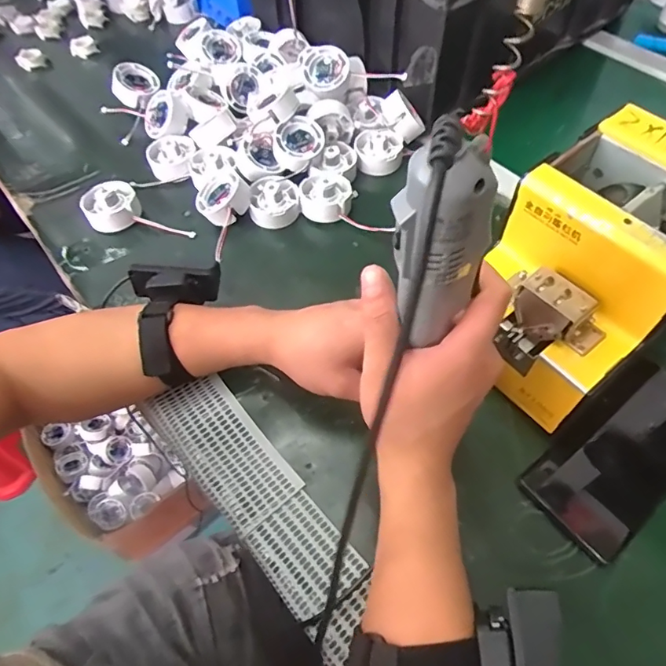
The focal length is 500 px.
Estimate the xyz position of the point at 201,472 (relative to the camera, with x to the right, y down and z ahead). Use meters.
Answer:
(-0.103, 0.109, 0.388)

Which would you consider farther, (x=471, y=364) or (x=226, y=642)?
(x=226, y=642)

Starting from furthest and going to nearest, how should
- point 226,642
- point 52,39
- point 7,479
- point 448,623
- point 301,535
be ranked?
1. point 7,479
2. point 52,39
3. point 226,642
4. point 301,535
5. point 448,623

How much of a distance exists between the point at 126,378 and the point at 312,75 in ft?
1.345

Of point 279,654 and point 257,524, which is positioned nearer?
point 257,524

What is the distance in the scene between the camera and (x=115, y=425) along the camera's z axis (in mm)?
986

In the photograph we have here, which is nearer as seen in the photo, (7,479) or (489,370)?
(489,370)

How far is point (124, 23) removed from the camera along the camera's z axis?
795mm

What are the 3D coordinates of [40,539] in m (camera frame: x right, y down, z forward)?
(-0.625, 0.441, 1.059)

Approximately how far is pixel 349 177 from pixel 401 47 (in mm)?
151

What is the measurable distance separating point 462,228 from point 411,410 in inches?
4.48

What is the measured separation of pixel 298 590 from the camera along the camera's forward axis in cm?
32.9

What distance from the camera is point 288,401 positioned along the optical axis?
1.326ft

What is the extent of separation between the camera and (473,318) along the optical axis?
27.3 centimetres

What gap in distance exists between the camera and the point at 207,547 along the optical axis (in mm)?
530

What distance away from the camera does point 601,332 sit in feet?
1.110

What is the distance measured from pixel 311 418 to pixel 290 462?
0.128 ft

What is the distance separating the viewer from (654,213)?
1.142 ft

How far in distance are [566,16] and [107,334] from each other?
69.8 centimetres

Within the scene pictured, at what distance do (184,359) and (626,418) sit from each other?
1.612 ft

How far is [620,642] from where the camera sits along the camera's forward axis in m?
0.306

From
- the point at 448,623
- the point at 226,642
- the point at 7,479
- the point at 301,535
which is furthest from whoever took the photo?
the point at 7,479

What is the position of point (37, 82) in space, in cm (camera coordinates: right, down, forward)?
(-44.1, -37.4, 73.9)
